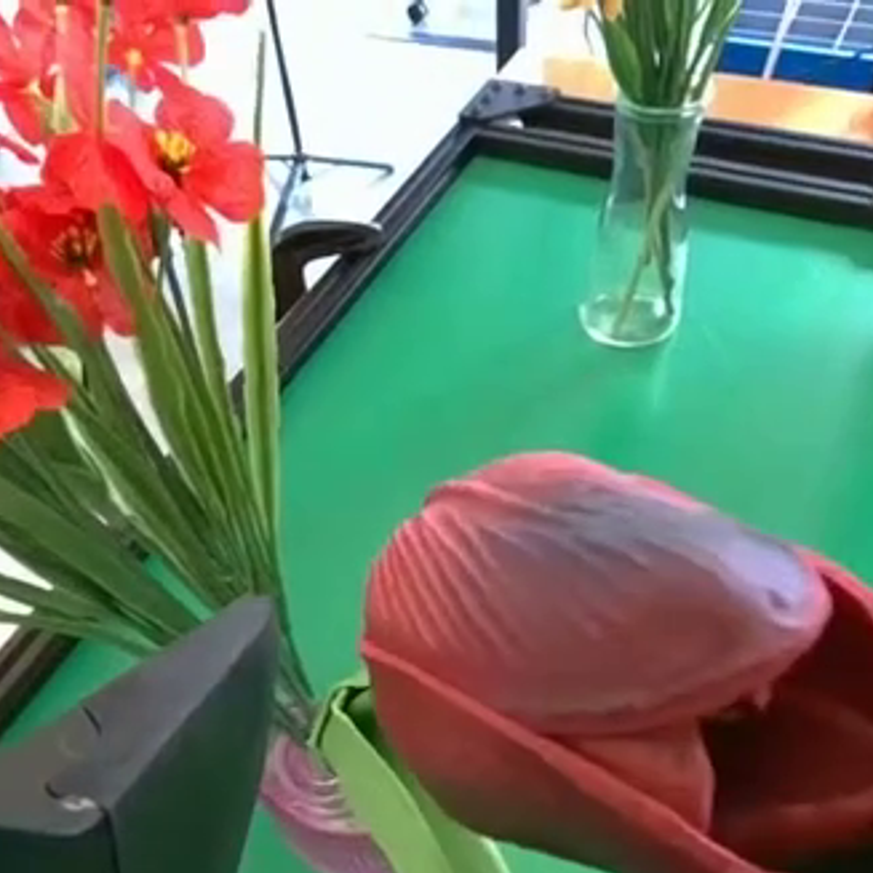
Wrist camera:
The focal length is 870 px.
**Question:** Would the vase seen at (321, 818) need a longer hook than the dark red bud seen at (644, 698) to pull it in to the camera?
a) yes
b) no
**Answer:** a)

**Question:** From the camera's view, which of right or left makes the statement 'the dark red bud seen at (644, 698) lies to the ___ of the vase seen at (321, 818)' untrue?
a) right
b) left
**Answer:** b)

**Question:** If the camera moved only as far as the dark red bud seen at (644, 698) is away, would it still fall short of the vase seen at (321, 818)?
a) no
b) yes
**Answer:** b)

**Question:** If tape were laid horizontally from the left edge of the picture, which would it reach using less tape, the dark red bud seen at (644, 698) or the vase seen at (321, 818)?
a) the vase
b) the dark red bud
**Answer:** a)

